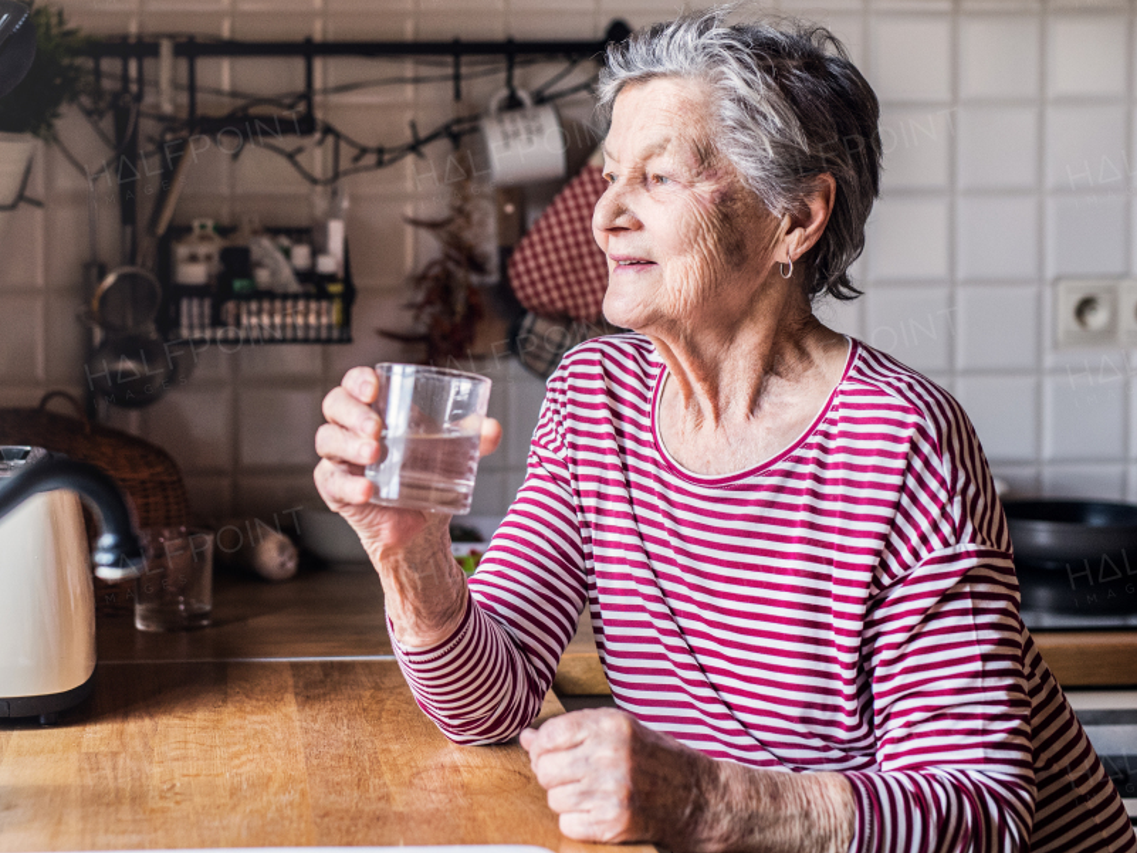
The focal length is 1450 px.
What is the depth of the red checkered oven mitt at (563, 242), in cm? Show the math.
Edge pixels: (589, 164), (589, 321)
Physical size ~ 21.3 cm
Size in pixels = 321 - 164 = 157 px
Depth = focal length * physical size / size in pixels = 1450 * 21.3 / 157 = 196.7 cm
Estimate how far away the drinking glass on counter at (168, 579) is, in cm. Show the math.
Edge pixels: (173, 526), (173, 631)
Physical size ~ 11.8 cm
Size in pixels = 631 - 526 = 105 px
Depth = focal length * physical size / size in pixels = 1450 * 11.8 / 105 = 163.0 cm
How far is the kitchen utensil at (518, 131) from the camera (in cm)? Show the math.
Edge pixels: (522, 89), (522, 184)
Physical size ~ 13.0 cm
Size in pixels = 184 - 89 = 95 px
Depth = focal length * physical size / size in pixels = 1450 * 13.0 / 95 = 198.4 cm
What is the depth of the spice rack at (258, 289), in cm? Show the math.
Edge pixels: (166, 283), (356, 289)
Physical size ~ 25.4 cm
Size in pixels = sqrt((356 - 166)**2 + (289 - 283)**2) = 190 px
Depth = focal length * physical size / size in pixels = 1450 * 25.4 / 190 = 193.8 cm
